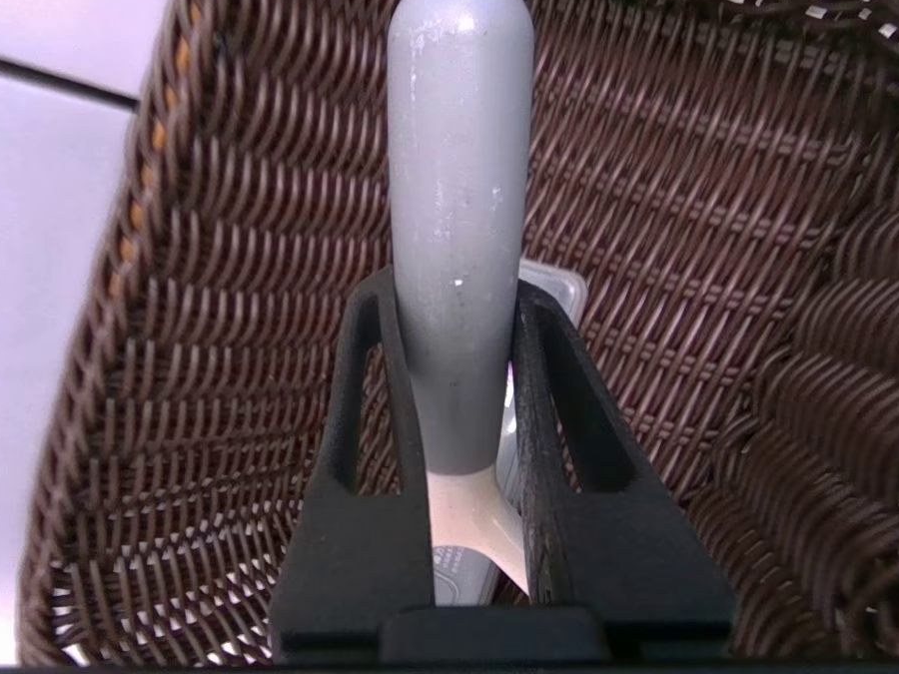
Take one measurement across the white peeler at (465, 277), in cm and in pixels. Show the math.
Real span ~ 2.1 cm
Edge pixels: (394, 277), (518, 277)
Span in the image = 518 - 394 = 124 px
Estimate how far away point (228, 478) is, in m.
0.235
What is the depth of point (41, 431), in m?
0.189
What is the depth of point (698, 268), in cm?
19.1
